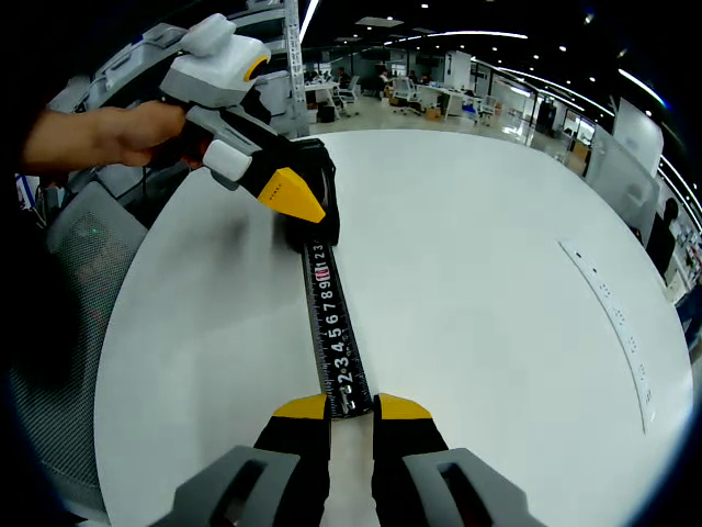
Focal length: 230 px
So is pixel <317, 101> further from the camera than 500 cm, would you say? Yes or no?
Answer:
No.
For this image, is pixel <514, 402> less than 28 cm away from the camera? Yes or no?
Answer:
Yes.
If I drew a straight line from pixel <181, 220> to pixel <264, 320>, how long would it be, in centimeters?
Answer:
Around 24.7 cm.
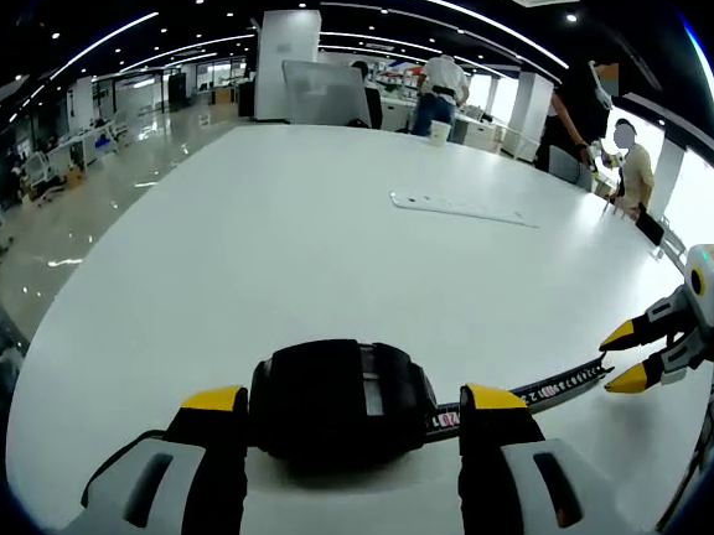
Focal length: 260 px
So is pixel <312, 150> further from the camera than 30 cm, would you say? Yes or no?
Answer:
Yes.
For this image, is pixel <311, 305> less than 13 cm away from the camera? Yes or no?
Answer:
No.
If I drew a straight line from pixel <311, 305> to pixel <312, 150>, how long would it be, in centimeters?
Answer:
Around 48.8 cm.
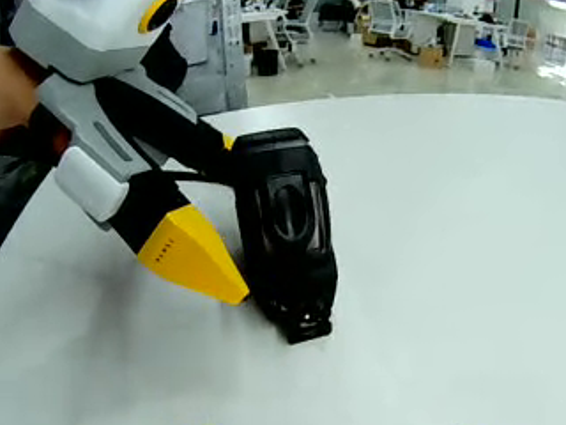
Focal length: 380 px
So is pixel <458, 140> further from the camera than 56 cm, would you say? Yes or no?
Answer:
No.
For this image, is pixel <253, 59> less than 500 cm away from the camera? Yes or no?
Answer:
Yes.
If I drew a straight line from pixel <253, 59> to pixel <206, 317>, how long would it be, in centimeters?
Answer:
Around 424.0 cm.
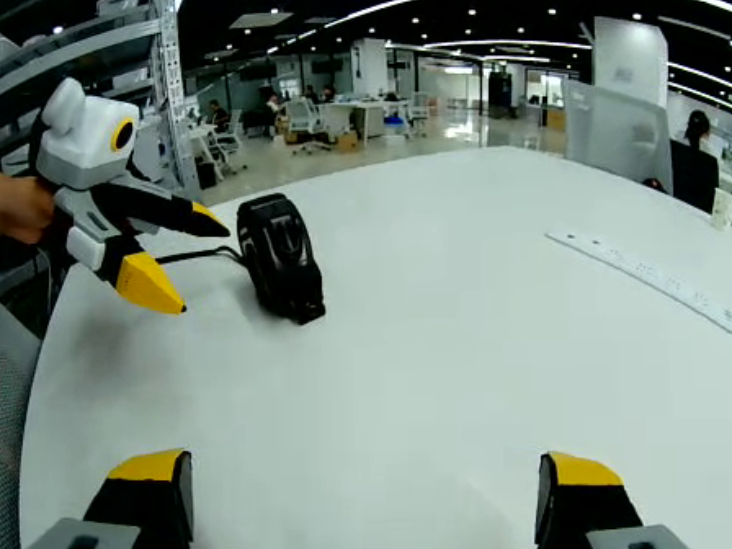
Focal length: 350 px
So is pixel <337, 31> further from the camera than 700 cm, would you say? Yes or no?
Answer:
No.
For this image, is pixel <317, 82> less than 1100 cm away from the camera? Yes or no?
Answer:
Yes.
If I drew a straight line from pixel <337, 31> to pixel <147, 275>, how long would it be, in centimeters?
Answer:
Around 675.9 cm.
